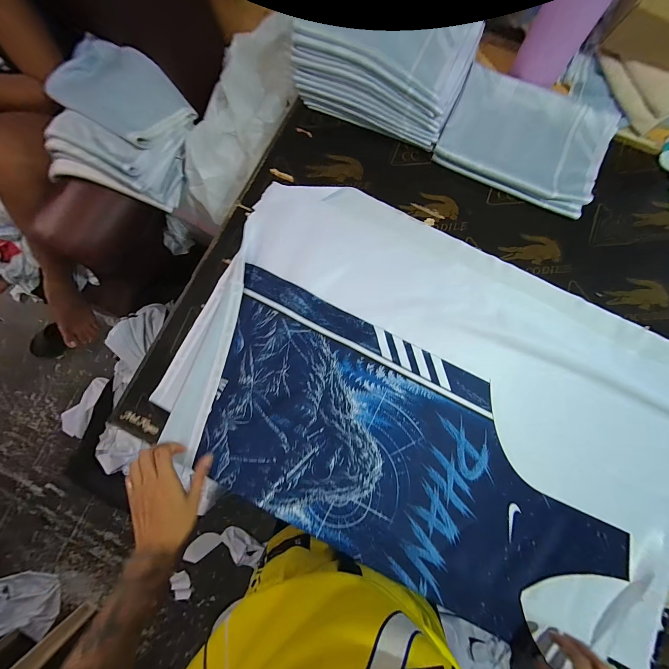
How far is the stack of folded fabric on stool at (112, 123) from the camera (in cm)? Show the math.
Edge pixels: (46, 81), (194, 125)
Actual size across the view ≈ 34.0 cm
Size in the image = sqrt((194 - 46)^2 + (125 - 81)^2) = 154 px
Focal length ≈ 290 px
Distance from the camera = focal length * actual size / size in the image = 290 * 34.0 / 154 = 64.0 cm
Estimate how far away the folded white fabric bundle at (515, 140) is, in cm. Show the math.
Edge pixels: (450, 114), (599, 168)
Actual size across the view ≈ 29.9 cm
Size in the image = sqrt((599 - 450)^2 + (168 - 114)^2) = 158 px
Distance from the camera = focal length * actual size / size in the image = 290 * 29.9 / 158 = 54.9 cm
